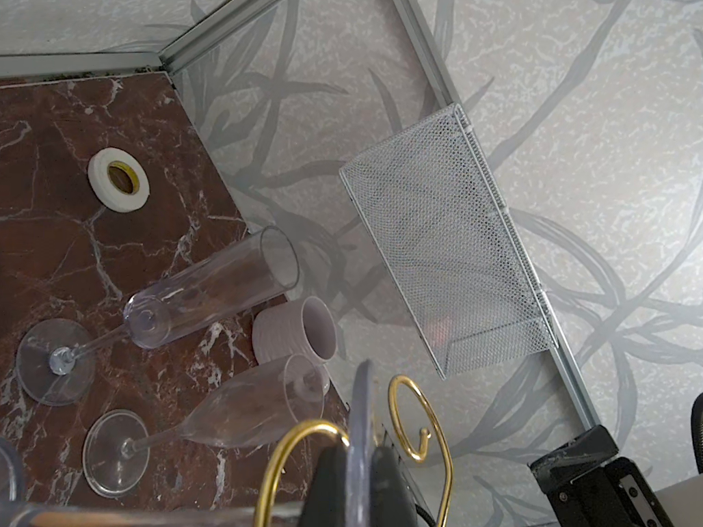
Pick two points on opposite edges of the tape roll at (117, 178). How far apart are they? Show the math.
Physical size ~ 6.4 cm
Edges: (96, 194), (140, 165)
Apparent size = sqrt((140 - 96)**2 + (194 - 165)**2) = 53 px
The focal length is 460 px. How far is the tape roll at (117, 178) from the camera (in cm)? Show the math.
Distance from the camera = focal length * physical size / apparent size = 460 * 6.4 / 53 = 55.5 cm
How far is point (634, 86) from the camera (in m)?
0.636
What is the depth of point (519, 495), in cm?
87.5
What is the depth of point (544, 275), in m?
0.741
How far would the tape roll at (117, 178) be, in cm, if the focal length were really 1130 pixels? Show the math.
Distance from the camera = focal length * physical size / apparent size = 1130 * 6.4 / 53 = 136.5 cm
